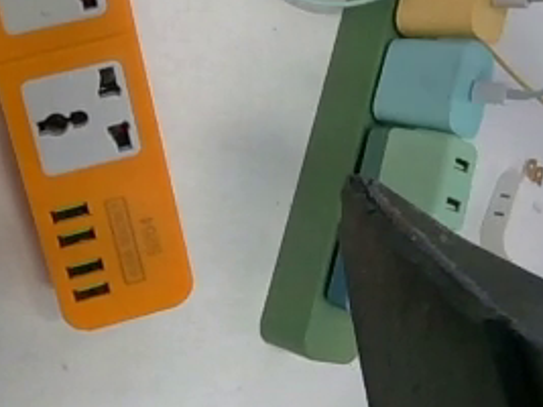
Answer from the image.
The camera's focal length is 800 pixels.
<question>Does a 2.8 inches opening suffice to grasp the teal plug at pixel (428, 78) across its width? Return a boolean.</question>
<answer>true</answer>
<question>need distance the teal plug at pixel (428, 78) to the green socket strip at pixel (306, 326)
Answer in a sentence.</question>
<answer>As the crow flies, the teal plug at pixel (428, 78) to the green socket strip at pixel (306, 326) is 5.0 inches.</answer>
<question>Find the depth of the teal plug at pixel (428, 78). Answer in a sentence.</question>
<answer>The camera sees the teal plug at pixel (428, 78) at a depth of 14.2 inches.</answer>
